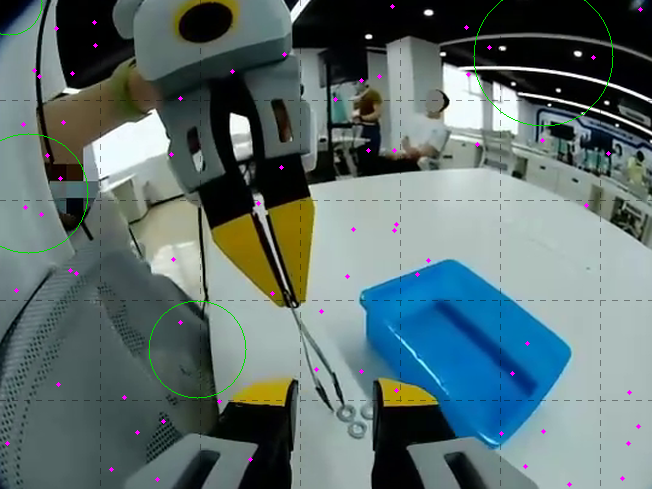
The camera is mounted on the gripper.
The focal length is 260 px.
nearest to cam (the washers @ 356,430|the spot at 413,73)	the washers @ 356,430
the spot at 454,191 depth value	0.65m
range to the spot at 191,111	0.11m
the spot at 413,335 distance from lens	0.23m
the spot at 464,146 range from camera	2.57m
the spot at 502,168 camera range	2.18m
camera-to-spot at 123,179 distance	3.09m
